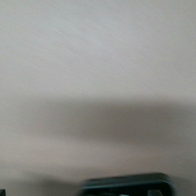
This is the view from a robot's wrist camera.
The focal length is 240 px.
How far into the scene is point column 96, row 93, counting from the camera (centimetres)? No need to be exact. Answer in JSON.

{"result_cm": 18}

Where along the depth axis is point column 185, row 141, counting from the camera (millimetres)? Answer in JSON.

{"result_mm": 183}

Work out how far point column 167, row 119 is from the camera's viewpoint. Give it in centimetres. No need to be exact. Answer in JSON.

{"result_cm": 18}

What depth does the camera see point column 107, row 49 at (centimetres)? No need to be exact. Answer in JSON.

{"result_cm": 18}

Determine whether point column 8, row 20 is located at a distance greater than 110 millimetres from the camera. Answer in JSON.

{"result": true}

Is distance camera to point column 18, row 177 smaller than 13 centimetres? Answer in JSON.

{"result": false}

